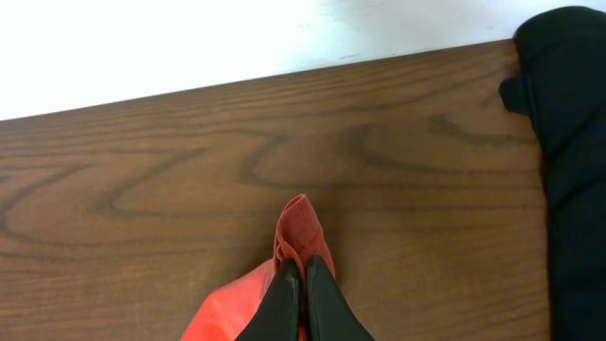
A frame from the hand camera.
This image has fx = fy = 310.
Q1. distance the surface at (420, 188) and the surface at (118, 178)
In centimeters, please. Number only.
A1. 26.5

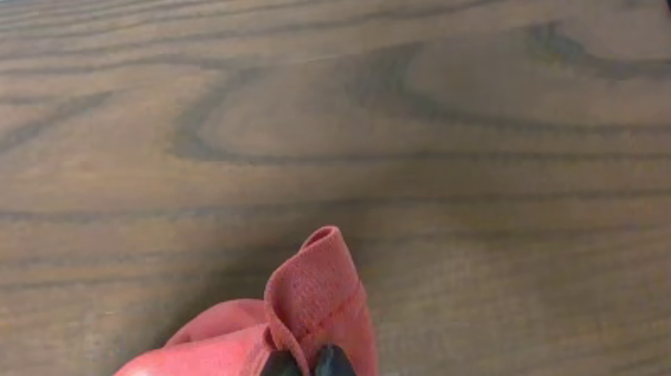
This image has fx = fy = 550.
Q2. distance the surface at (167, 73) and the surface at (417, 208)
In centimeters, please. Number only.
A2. 13.5

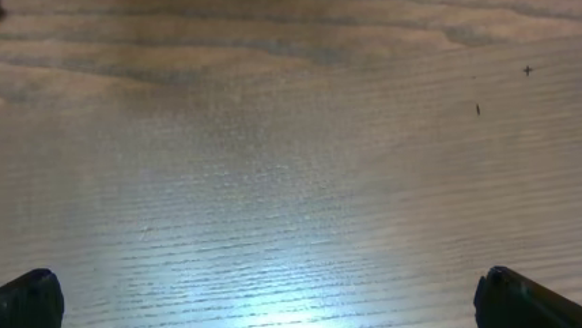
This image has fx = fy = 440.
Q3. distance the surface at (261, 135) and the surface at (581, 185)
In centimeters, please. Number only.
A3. 19.5

